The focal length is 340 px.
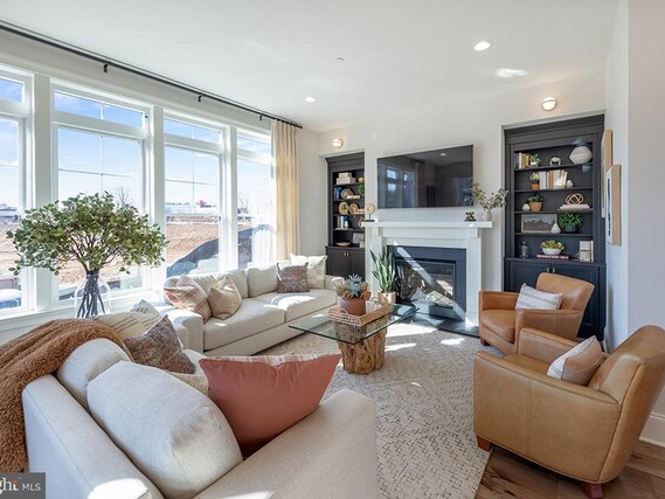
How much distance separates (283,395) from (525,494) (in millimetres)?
1411

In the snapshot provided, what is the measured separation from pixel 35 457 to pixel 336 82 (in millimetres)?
3755

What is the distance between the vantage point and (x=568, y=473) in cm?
159

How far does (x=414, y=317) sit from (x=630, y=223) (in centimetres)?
287

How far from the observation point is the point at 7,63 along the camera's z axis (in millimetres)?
2785

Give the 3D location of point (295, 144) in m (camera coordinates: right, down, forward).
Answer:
(-0.57, -1.62, 5.28)

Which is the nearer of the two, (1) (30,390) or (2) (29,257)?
(1) (30,390)

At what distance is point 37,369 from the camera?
1404 millimetres

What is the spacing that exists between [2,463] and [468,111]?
4.85m

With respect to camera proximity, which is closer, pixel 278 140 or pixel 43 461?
pixel 43 461

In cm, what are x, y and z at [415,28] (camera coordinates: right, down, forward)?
(66, -175, 269)

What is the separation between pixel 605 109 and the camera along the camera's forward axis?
11.2ft

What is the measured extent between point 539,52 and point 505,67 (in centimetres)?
33

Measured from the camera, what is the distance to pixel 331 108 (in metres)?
4.57

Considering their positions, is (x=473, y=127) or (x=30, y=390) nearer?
(x=30, y=390)

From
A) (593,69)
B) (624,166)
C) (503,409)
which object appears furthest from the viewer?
(593,69)

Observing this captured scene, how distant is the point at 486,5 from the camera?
2406mm

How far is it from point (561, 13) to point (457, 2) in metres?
0.84

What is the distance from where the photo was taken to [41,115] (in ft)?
9.83

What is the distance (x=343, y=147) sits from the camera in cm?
545

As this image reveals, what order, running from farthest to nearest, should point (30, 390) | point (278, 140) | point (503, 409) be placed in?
point (278, 140) → point (503, 409) → point (30, 390)

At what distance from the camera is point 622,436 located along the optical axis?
146 centimetres

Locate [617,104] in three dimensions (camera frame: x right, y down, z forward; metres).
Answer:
(2.14, -1.09, 2.51)
